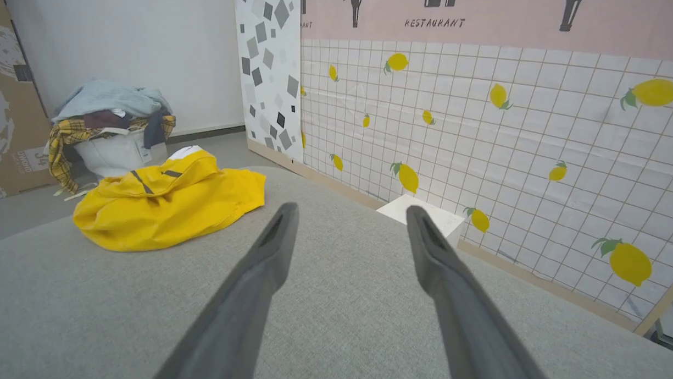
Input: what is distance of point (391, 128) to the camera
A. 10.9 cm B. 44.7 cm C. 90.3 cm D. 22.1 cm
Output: C
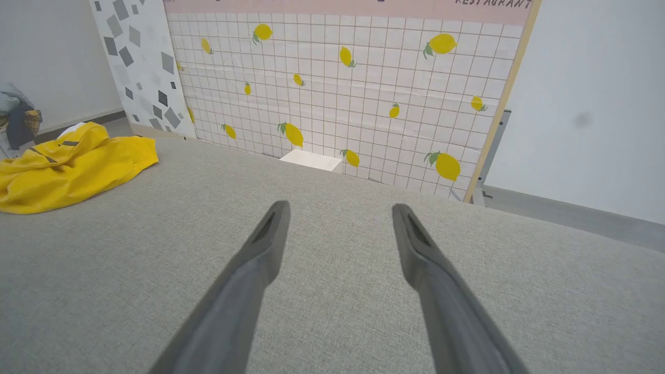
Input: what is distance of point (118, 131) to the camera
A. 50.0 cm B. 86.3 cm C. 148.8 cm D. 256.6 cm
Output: C
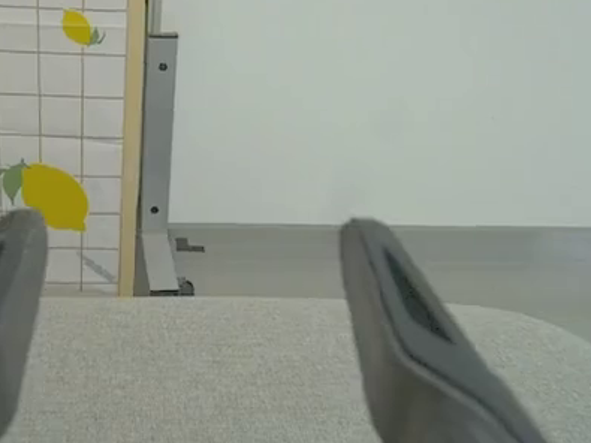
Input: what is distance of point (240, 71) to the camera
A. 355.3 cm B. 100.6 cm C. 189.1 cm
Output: B
